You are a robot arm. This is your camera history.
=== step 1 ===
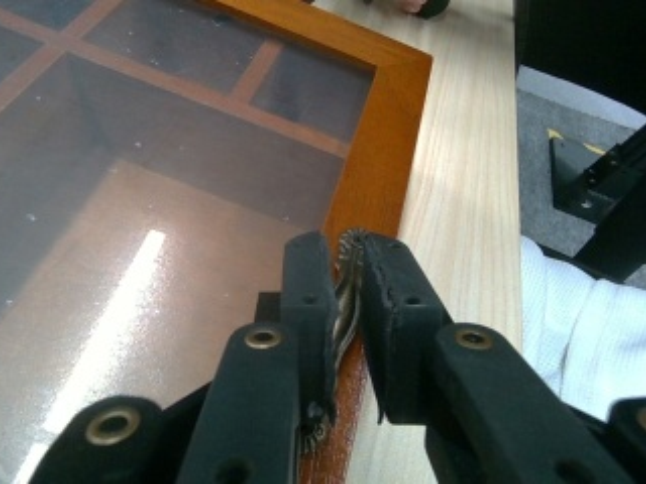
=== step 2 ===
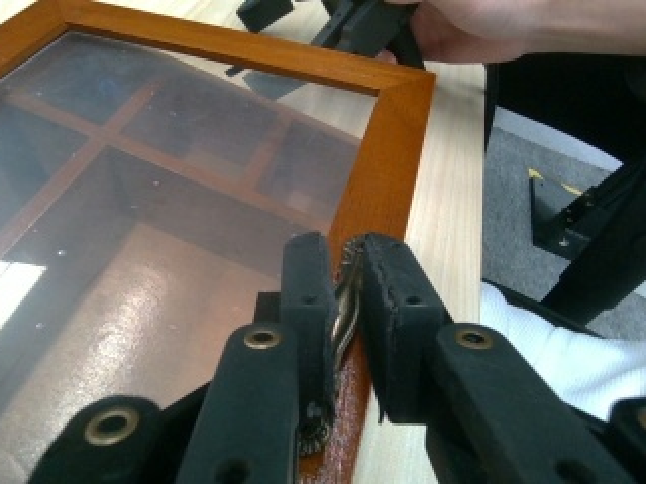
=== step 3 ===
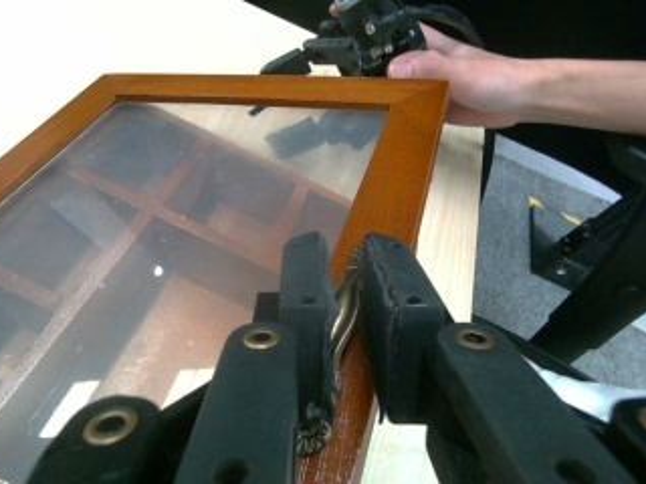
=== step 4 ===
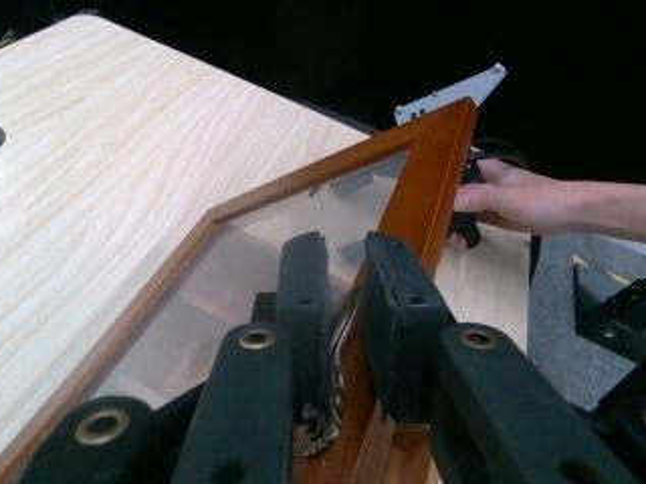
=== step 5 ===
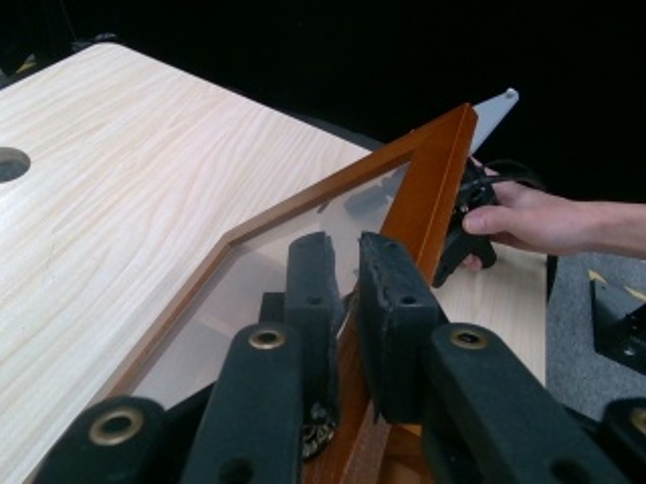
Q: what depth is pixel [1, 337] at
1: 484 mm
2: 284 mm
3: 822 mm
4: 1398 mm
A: 2: 284 mm
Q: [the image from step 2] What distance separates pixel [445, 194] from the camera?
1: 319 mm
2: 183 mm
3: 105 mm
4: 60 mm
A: 1: 319 mm
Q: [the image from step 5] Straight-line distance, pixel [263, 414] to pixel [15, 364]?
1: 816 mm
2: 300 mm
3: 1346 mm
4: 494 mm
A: 2: 300 mm
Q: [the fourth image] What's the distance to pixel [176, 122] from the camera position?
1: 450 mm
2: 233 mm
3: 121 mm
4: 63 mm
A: 1: 450 mm
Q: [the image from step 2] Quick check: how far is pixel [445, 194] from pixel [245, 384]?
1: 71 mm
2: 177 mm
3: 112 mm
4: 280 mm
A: 4: 280 mm
